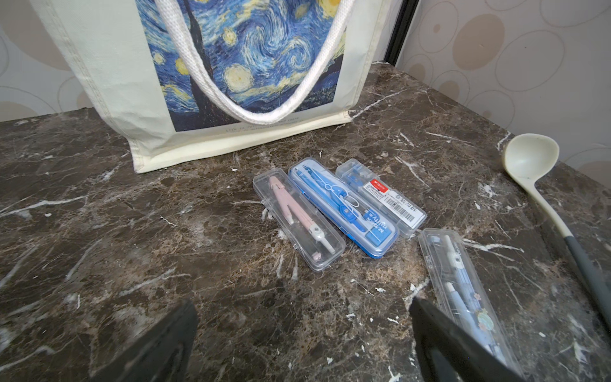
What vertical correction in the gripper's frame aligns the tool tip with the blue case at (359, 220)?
down: 5.5 cm
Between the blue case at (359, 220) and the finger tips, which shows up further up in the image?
the blue case at (359, 220)
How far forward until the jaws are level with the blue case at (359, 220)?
roughly 14.7 cm
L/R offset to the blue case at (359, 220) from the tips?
right: 6.7 cm
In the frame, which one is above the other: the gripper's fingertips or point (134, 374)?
the gripper's fingertips
